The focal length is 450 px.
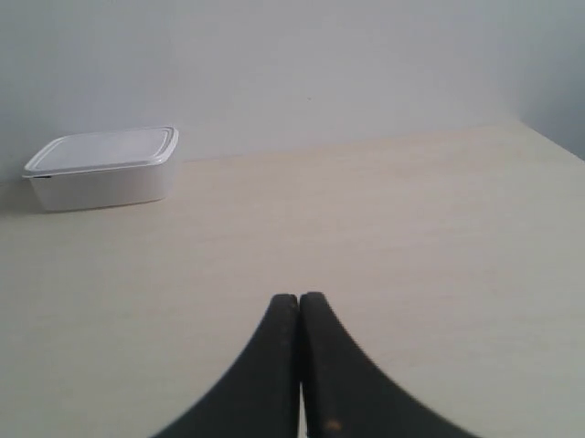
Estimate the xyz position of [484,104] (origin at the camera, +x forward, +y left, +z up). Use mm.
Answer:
(725, -310, 155)

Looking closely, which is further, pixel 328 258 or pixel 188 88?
pixel 188 88

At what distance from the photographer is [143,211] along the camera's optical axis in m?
0.590

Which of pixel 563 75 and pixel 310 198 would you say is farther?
pixel 563 75

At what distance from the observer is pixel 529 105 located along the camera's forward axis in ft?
2.410

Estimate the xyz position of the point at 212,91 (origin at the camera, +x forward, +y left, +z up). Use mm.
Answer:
(666, 116, 162)

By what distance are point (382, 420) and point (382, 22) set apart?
650 millimetres

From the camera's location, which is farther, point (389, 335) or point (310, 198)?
point (310, 198)

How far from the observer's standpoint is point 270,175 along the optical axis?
0.652 m

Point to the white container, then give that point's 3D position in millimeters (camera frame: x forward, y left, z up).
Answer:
(103,168), at (574, 237, 42)

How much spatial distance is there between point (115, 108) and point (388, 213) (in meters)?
0.423

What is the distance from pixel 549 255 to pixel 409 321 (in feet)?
0.564

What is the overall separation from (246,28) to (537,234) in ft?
1.458

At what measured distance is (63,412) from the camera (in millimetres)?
332

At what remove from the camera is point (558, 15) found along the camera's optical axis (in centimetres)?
65.8

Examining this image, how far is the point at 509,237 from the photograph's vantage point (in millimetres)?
477

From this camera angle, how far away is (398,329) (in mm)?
376

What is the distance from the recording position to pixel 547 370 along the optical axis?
0.332m
